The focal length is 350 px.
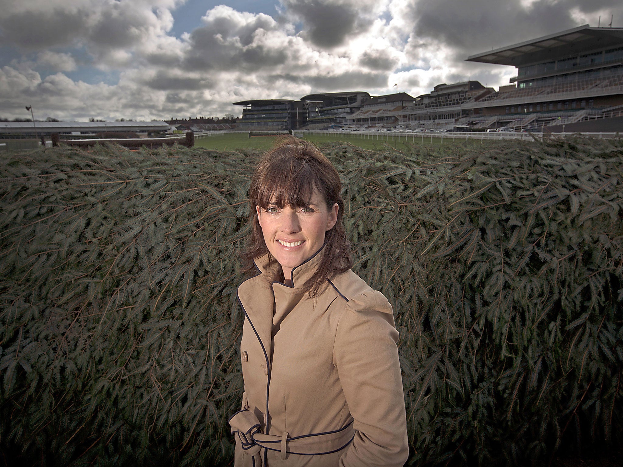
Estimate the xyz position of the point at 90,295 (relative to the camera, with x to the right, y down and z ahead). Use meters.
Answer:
(-1.78, 0.50, 2.81)

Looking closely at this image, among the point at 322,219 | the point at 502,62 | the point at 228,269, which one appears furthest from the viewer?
the point at 502,62

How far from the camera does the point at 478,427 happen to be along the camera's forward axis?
2.93 metres

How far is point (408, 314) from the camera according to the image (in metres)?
2.73

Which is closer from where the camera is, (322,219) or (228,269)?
(322,219)

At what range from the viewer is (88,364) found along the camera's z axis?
113 inches

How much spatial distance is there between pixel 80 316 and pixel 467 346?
3.20 meters

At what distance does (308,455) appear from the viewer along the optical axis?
138 cm

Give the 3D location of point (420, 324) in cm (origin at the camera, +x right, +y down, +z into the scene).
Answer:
(85, 71, 273)

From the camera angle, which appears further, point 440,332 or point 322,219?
point 440,332

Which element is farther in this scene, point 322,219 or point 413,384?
point 413,384

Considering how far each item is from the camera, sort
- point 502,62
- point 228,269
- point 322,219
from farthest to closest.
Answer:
point 502,62 → point 228,269 → point 322,219

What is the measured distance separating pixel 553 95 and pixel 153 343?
66.3 meters

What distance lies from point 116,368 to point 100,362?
0.23 m

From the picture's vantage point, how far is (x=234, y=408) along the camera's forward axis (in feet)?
9.02

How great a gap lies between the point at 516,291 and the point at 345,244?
6.11ft

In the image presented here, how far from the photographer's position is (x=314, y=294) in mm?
1391

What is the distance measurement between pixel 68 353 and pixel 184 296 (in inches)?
46.3

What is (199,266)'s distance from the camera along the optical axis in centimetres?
275

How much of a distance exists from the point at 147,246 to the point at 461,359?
2.70m

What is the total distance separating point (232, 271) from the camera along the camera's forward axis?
2680 millimetres

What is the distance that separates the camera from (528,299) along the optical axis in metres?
2.79

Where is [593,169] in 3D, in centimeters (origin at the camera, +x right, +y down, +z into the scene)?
(248, -56, 306)
